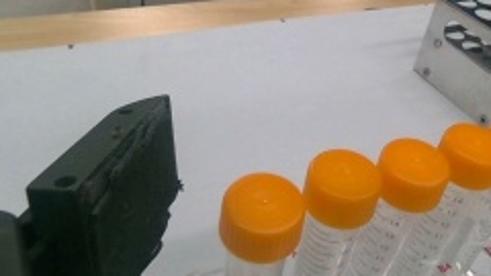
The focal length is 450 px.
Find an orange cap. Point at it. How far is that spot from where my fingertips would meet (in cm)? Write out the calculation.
Where the fingertips would meet: pixel (343, 122), depth ≈ 11.2 cm
Orange cap: pixel (264, 201), depth ≈ 10.9 cm
Ahead = object depth - fingertip depth = 10.9 - 11.2 = -0.3 cm
Right of the fingertips ≈ -1.9 cm
Down from the fingertips ≈ 1.9 cm
Straight-line distance = √(ahead² + right² + down²) = √((-0.3)² + (-1.9)² + 1.9²) = 2.7 cm
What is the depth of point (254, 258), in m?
0.107
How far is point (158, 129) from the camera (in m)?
0.085
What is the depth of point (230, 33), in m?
0.423
